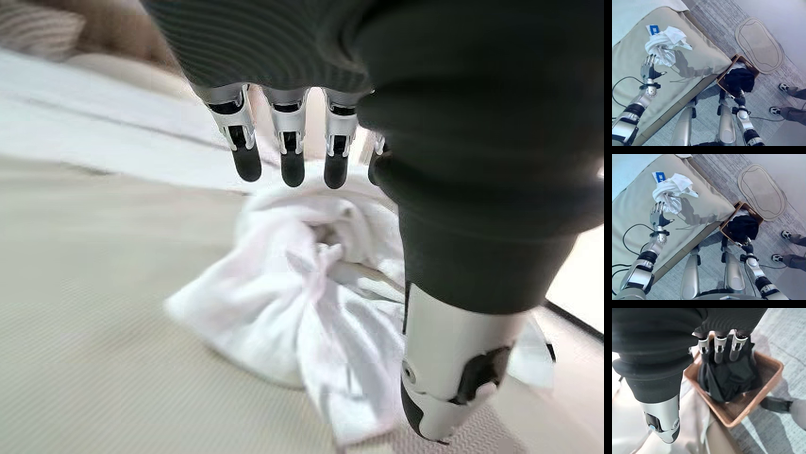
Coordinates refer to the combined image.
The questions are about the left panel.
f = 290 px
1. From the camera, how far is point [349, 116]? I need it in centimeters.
13.5 centimeters
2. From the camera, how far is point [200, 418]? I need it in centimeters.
11.5 centimeters
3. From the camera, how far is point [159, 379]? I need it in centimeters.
12.3 centimeters
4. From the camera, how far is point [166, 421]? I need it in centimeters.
11.1 centimeters
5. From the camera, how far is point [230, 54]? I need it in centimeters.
7.0 centimeters
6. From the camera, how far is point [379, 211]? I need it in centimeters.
23.4 centimeters
